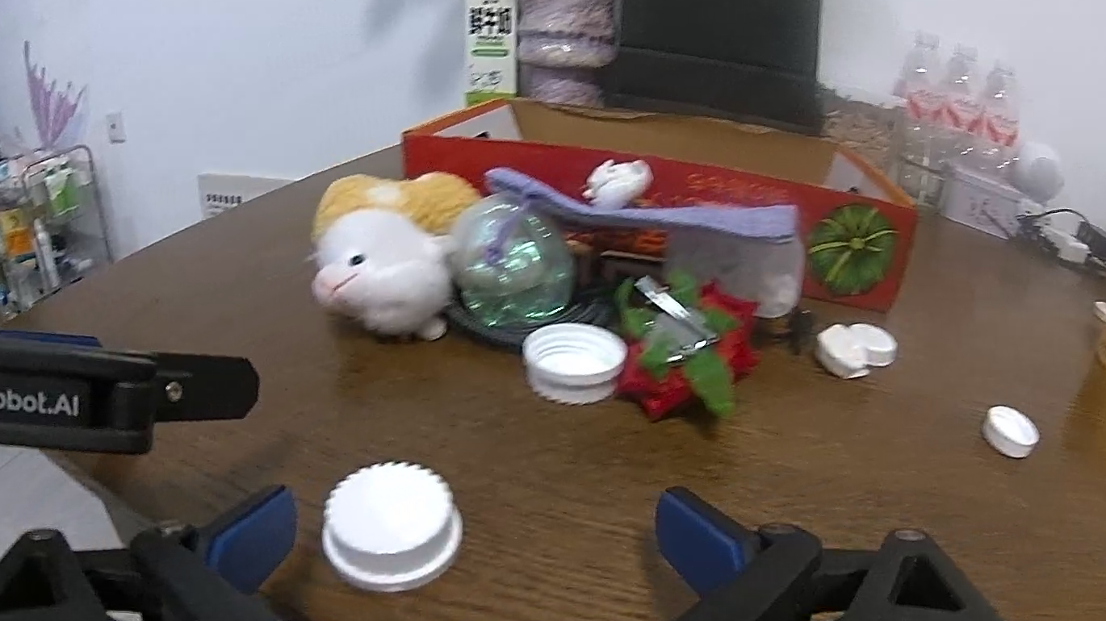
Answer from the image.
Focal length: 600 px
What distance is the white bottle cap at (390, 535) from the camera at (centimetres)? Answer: 16.0
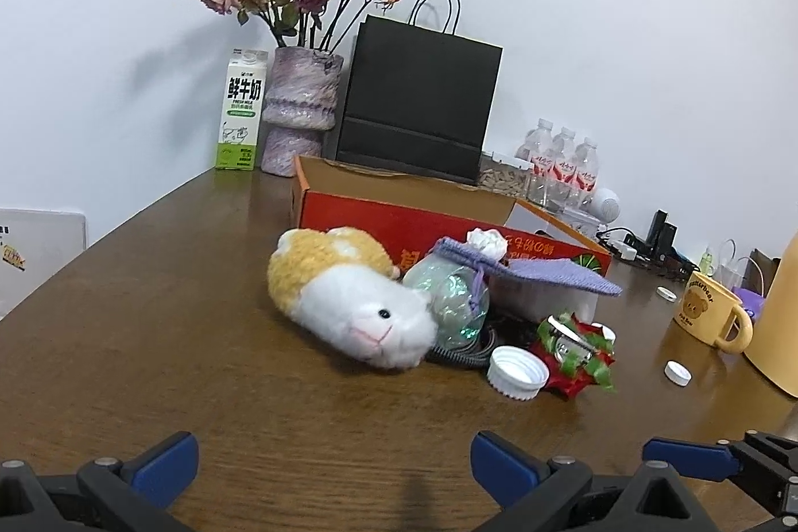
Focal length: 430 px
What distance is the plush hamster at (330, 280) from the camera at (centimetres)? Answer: 24.8
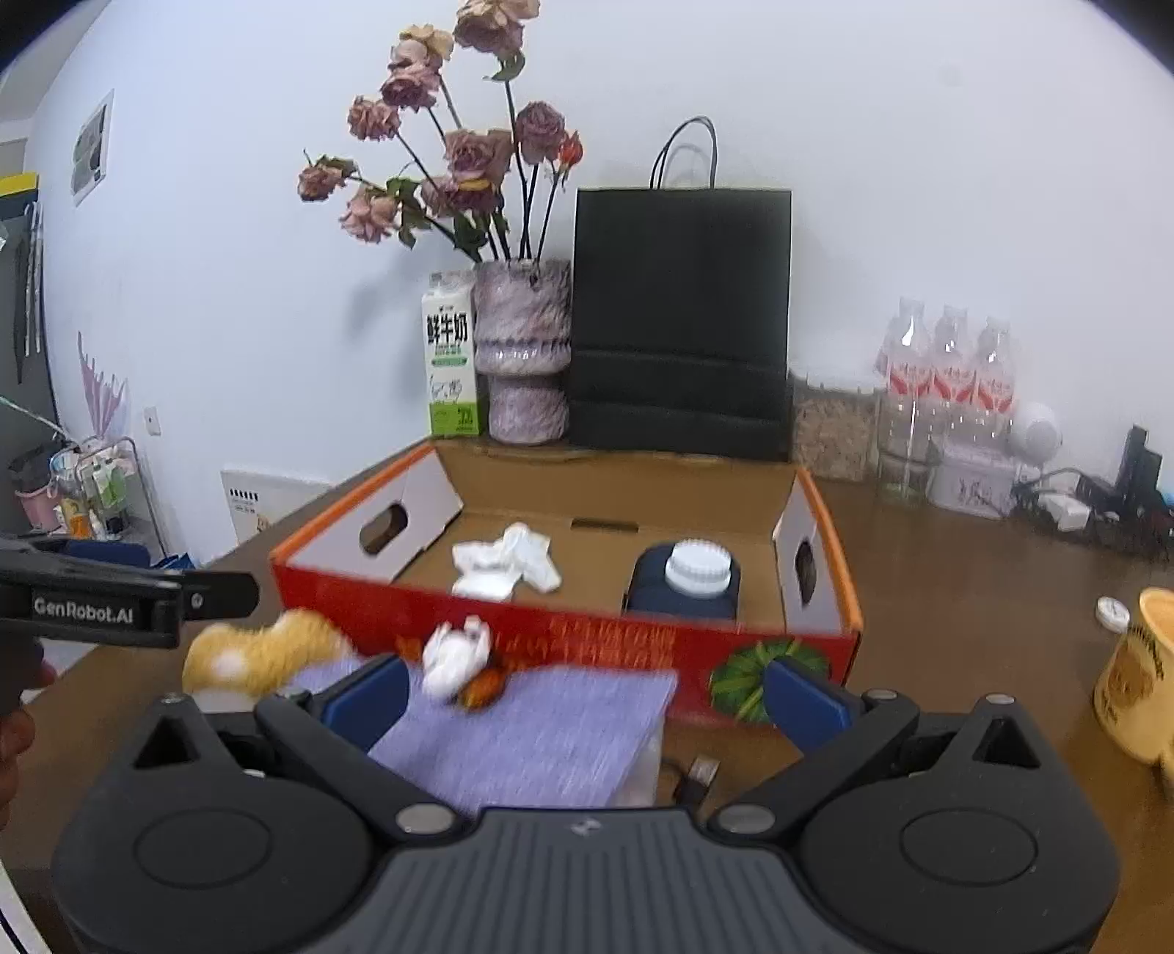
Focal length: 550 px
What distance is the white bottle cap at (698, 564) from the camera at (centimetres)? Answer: 32.8
